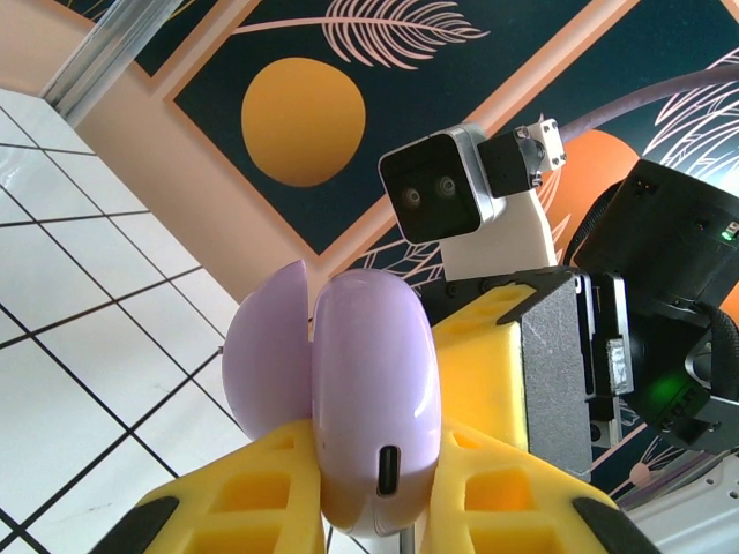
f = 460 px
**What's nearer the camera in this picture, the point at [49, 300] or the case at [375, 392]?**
The case at [375, 392].

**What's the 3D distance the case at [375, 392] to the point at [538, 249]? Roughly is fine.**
Approximately 130 mm.

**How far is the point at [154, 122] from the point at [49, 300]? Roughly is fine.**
Approximately 387 mm.

